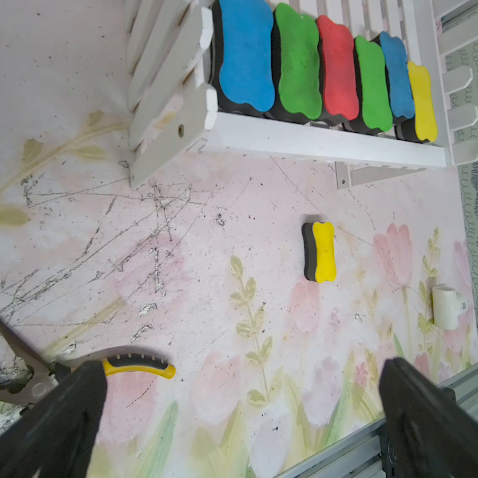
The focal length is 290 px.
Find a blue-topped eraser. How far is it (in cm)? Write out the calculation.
Pixel: (392, 44)
Opposite edges: (390, 36), (405, 119)
Apparent span = √((405 - 390)² + (119 - 36)²) = 84 px
True span ≈ 7.0 cm
Depth = focal length × true span / apparent span = 290 × 7.0 / 84 = 24.2 cm
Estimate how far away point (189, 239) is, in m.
0.30
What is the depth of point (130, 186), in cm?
27.7
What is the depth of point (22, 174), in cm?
23.5
